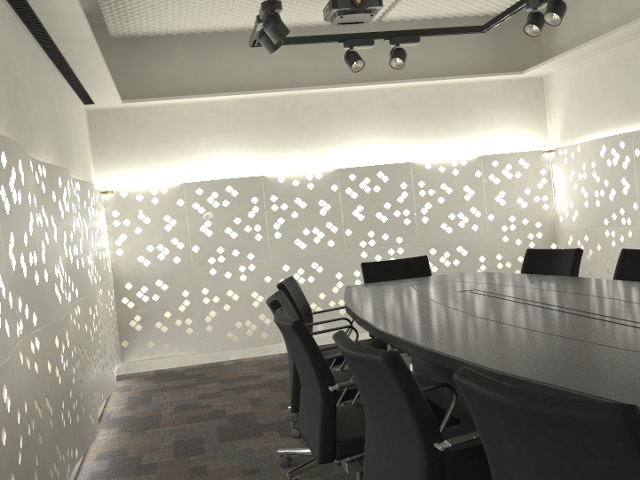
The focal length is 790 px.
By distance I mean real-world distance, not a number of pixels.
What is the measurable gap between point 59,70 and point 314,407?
2.87 metres

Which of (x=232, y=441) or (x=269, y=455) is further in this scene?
(x=232, y=441)

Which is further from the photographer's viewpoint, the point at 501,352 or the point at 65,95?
the point at 65,95

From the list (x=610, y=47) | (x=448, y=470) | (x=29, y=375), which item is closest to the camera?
(x=448, y=470)

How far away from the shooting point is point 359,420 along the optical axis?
255 cm

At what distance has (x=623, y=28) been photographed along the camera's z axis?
16.1 ft

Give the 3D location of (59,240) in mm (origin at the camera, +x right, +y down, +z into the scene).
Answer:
(-1143, 0, 3449)

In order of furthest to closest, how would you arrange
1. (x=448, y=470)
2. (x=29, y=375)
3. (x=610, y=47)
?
(x=610, y=47), (x=29, y=375), (x=448, y=470)

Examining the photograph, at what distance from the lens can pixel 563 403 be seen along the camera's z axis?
3.87 feet

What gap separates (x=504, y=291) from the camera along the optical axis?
3380mm

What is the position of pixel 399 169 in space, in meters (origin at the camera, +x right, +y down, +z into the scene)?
(0.63, -0.56, 6.23)

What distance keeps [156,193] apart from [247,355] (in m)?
1.44

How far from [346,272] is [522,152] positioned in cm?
175

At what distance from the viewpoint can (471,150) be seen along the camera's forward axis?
6499 millimetres

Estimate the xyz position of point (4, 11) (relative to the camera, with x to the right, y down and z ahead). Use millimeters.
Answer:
(-1241, -899, 3112)

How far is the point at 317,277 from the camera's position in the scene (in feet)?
20.1

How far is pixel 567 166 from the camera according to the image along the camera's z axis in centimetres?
622

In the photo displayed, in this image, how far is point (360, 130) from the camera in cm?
633

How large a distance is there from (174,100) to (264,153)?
2.65 feet

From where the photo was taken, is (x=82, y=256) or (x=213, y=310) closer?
(x=82, y=256)

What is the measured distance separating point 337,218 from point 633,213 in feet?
7.05

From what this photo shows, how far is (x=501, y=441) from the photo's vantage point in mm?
1379

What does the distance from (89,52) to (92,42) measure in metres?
0.23
